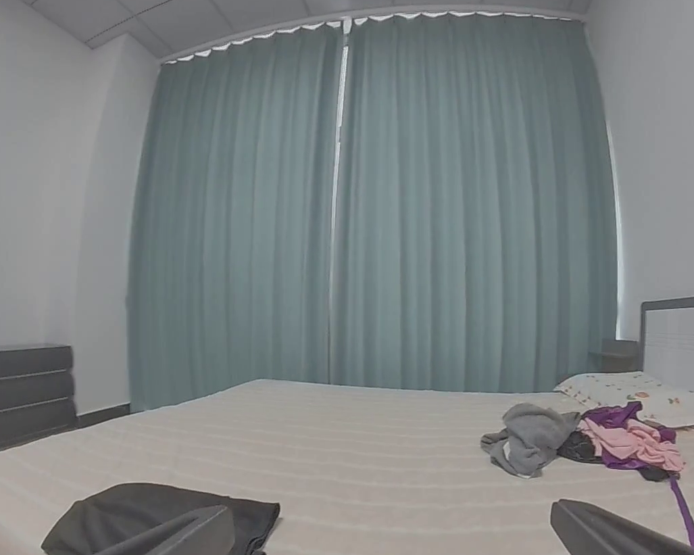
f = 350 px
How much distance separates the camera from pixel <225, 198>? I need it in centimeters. Approx. 237.0 centimeters
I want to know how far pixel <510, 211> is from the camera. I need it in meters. Approx. 1.870 meters
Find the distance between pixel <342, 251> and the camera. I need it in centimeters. Approx. 208.5 centimeters
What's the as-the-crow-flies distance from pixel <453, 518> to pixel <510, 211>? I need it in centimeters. Approx. 178.0 centimeters
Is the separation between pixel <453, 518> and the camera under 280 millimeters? No
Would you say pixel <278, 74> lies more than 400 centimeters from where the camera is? No
